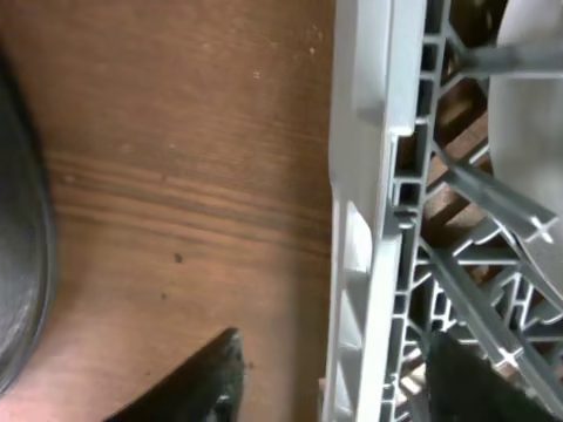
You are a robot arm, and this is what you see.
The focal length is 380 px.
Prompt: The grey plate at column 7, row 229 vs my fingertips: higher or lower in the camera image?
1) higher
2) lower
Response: 1) higher

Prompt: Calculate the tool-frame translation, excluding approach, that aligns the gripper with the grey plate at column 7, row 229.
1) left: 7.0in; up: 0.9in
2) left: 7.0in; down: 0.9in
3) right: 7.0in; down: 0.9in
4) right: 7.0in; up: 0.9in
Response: 2) left: 7.0in; down: 0.9in

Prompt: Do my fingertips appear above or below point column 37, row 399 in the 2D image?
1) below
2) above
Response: 2) above

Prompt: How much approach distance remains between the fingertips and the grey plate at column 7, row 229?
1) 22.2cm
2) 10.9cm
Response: 2) 10.9cm

